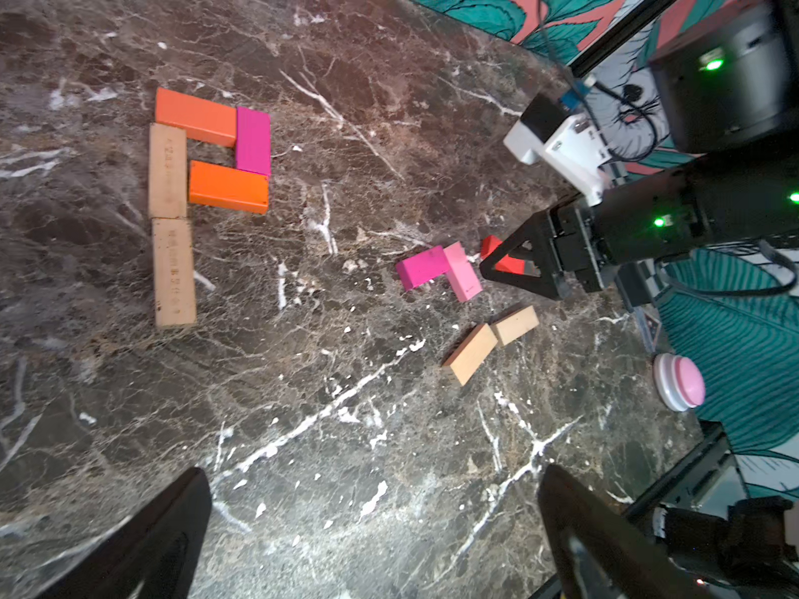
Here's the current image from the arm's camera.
Q1. Hey, is the hand aimed at the magenta block to within about 0.05 m? Answer in JSON.
A1. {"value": false}

Q2. How far is it, along the gripper's heading, from the fingertips to the magenta block? Answer in meters. Round it. Answer in JSON.
A2. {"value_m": 0.26}

